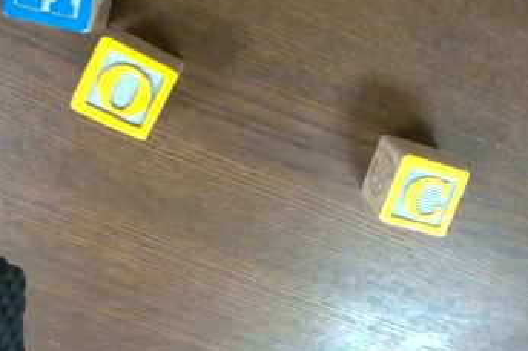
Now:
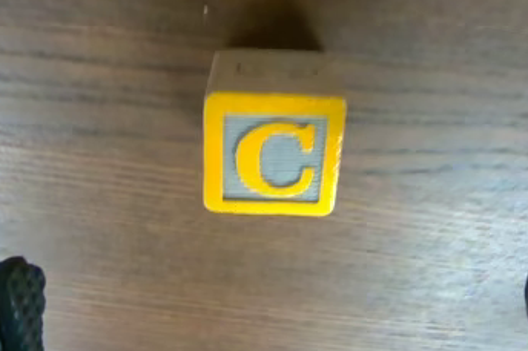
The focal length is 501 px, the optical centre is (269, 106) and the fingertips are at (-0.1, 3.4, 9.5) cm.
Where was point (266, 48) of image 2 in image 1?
[411, 140]
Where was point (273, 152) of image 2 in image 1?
[427, 194]
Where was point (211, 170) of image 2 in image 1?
[392, 196]
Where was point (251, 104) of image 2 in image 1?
[425, 165]
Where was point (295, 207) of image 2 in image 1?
[427, 228]
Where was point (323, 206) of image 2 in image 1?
[440, 230]
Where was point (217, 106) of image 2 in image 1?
[409, 162]
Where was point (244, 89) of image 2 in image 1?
[421, 157]
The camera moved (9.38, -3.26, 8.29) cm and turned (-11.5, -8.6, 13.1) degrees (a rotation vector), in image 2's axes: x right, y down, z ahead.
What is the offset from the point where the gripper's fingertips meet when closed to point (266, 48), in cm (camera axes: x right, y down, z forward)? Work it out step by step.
Same point in image 1: (411, 140)
Lens distortion: small
Without the rotation = (411, 140) rotated by (11.5, 8.6, -13.1) degrees = (491, -6)
Parallax in x = 491 - 266 = 225 px
Pixels from centre = 491 - 269 = 222 px
Depth = (focal length * move right - pixels from centre * move ahead) / parallax = (501 * 9.38 - 222 * 8.29) / 225 = (4699.38 - 1840.38) / 225 = 2859 / 225 = 12.7 cm
Right of the camera = (x - centre x) * depth / focal length = (266 - 269) * 12.7 / 501 = -0.1 cm
Down from the camera = (y - centre y) * depth / focal length = (48 - 106) * 12.7 / 501 = -1.5 cm
Offset = (right, down, depth) - fingertips = (-0.1, -1.5, 12.7) - (-0.1, 3.4, 9.5) = (0.0, -4.9, 3.2) cm
Between the fingers? no
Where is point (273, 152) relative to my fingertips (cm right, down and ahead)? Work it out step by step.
Same point in image 1: (427, 194)
Lens distortion: small
Without the rotation = (427, 194) rotated by (11.5, 8.6, -13.1) degrees = (518, 47)
Parallax in x = 518 - 273 = 245 px
Pixels from centre = 518 - 269 = 249 px
Depth = (focal length * move right - pixels from centre * move ahead) / parallax = (501 * 9.38 - 249 * 8.29) / 245 = (4699.38 - 2064.21) / 245 = 2635.17 / 245 = 10.8 cm
Right of the camera = (x - centre x) * depth / focal length = (273 - 269) * 10.8 / 501 = 0.1 cm
Down from the camera = (y - centre y) * depth / focal length = (152 - 106) * 10.8 / 501 = 1.0 cm
Offset = (right, down, depth) - fingertips = (0.1, 1.0, 10.8) - (-0.1, 3.4, 9.5) = (0.2, -2.4, 1.3) cm
Between the fingers? no
